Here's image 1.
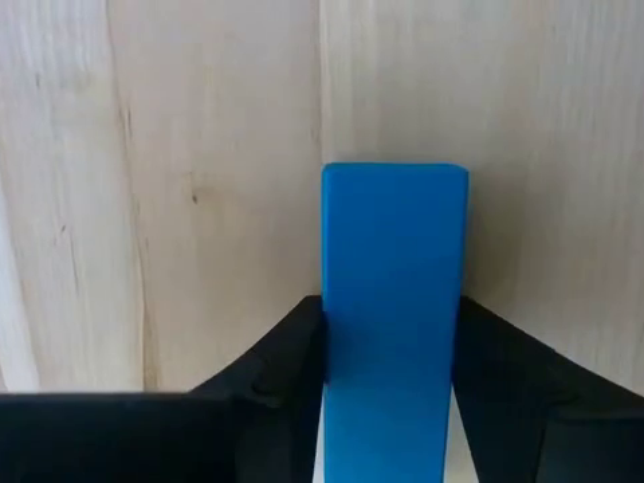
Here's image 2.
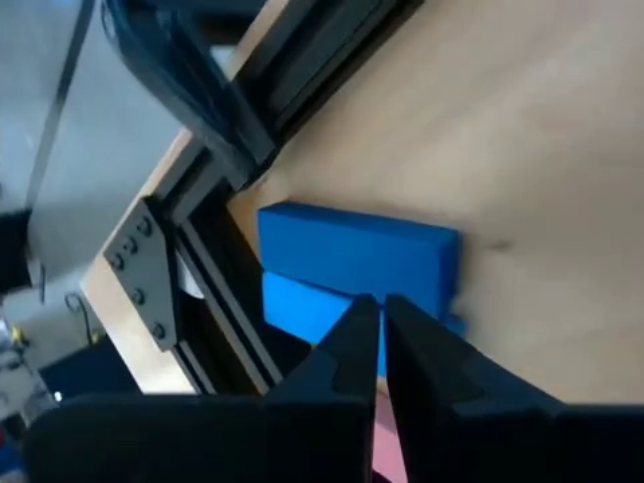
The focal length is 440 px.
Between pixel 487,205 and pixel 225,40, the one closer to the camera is pixel 487,205.
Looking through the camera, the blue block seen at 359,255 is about 13.7 centimetres away.
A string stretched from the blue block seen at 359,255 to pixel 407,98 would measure 4.9 centimetres.
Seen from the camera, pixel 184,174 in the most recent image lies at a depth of 16.4 centimetres.
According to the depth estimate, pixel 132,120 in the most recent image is 168.4 centimetres from the camera.
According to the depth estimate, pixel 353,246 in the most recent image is 13.7 centimetres from the camera.
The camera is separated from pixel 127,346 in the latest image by 30.5 centimetres.
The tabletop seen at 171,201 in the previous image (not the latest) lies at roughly 9.7 centimetres from the camera.
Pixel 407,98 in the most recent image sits 12.4 centimetres from the camera.
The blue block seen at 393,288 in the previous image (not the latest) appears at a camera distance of 8.4 centimetres.
